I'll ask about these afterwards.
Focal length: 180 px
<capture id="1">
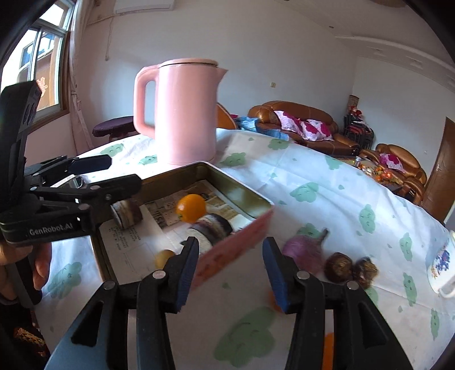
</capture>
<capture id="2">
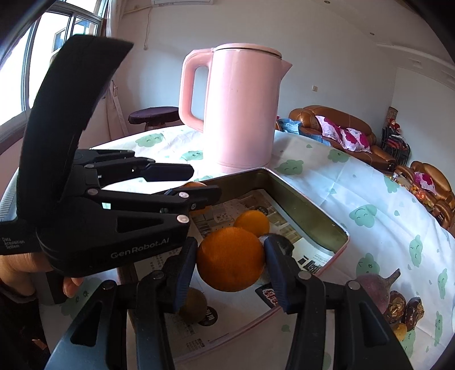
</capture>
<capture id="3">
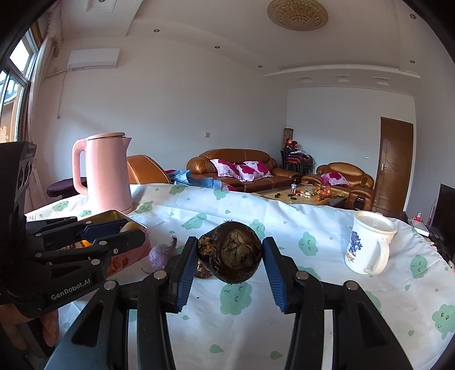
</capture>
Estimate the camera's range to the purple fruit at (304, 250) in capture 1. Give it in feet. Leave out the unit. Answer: 0.5
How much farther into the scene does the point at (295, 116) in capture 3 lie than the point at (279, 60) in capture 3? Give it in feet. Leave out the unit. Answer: 4.7
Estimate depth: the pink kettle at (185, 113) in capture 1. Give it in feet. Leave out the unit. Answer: 0.9
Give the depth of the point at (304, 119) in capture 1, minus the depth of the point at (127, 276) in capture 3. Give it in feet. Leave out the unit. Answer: 7.6
